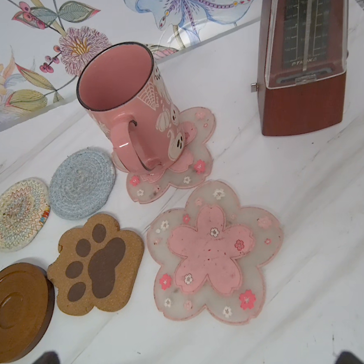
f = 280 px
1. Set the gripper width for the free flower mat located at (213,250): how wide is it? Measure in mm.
144
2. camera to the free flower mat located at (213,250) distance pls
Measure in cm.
30.5
